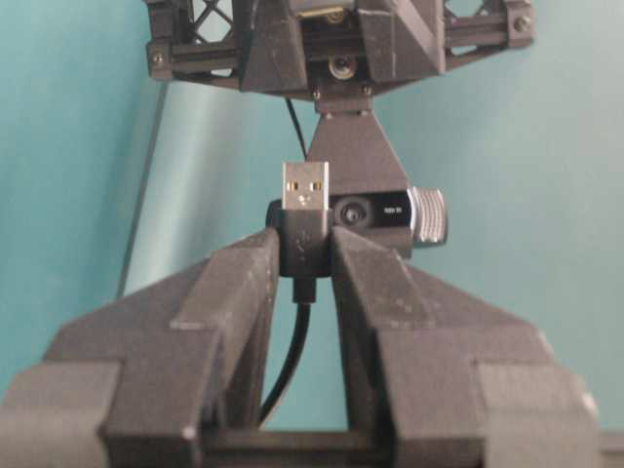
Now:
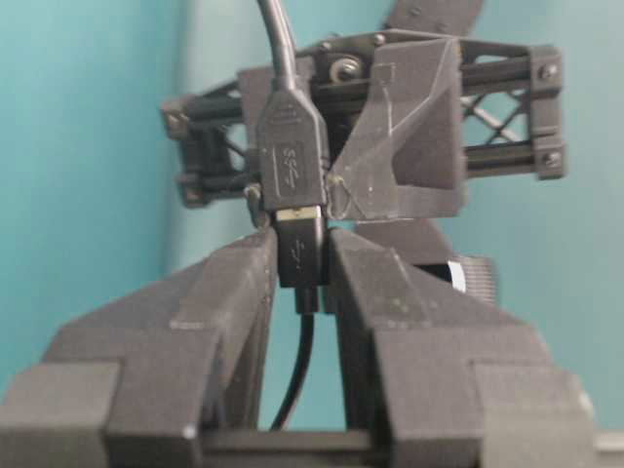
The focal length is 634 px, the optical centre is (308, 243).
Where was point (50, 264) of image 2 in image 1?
[32, 206]
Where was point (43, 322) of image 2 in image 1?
[17, 264]
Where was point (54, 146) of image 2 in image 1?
[55, 87]
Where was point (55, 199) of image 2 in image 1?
[47, 140]
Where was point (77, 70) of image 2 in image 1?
[87, 17]
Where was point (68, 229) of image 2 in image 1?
[54, 175]
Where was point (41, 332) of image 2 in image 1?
[14, 274]
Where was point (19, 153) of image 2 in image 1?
[23, 83]
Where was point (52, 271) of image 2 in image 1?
[32, 214]
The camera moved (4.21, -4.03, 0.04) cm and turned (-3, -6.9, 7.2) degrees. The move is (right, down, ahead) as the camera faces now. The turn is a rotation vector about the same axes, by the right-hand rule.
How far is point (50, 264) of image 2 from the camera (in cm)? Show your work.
In image 1: (32, 206)
Lens distortion: small
Without the rotation = (32, 206) rotated by (3, 6.9, -7.2) degrees = (114, 204)
Shift in x = 114 - 50 = 64 px
Pixels from centre = 114 - 308 = -194 px
Depth = (focal length * move right - pixels from centre * move ahead) / shift = (634 * 4.21 - (-194) * 0.04) / 64 = (2669.14 - (-7.76)) / 64 = 2676.9 / 64 = 41.8 cm
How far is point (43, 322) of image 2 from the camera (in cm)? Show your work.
In image 1: (17, 264)
Lens distortion: small
Without the rotation = (17, 264) rotated by (3, 6.9, -7.2) degrees = (108, 261)
Shift in x = 108 - 43 = 65 px
Pixels from centre = 108 - 308 = -200 px
Depth = (focal length * move right - pixels from centre * move ahead) / shift = (634 * 4.21 - (-200) * 0.04) / 65 = (2669.14 - (-8)) / 65 = 2677.14 / 65 = 41.2 cm
